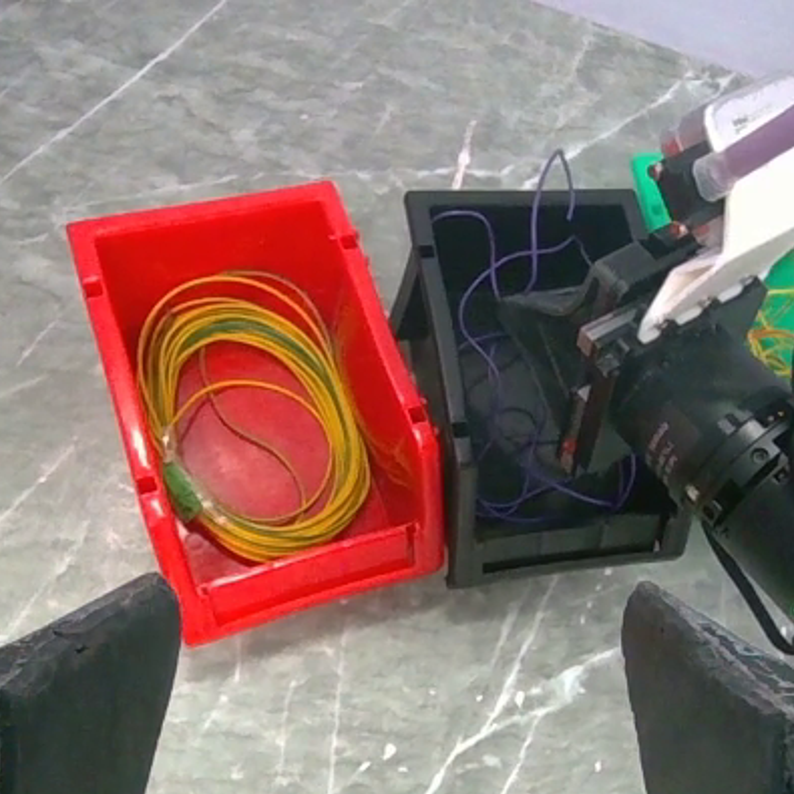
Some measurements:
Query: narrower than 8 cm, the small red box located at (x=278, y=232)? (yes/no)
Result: no
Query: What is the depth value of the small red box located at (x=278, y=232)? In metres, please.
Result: 0.404 m
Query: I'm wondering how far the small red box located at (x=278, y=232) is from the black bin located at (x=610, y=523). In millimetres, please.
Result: 207 mm
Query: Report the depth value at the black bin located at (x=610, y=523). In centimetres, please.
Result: 41.0 cm
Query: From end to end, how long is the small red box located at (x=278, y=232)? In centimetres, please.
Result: 18.3 cm
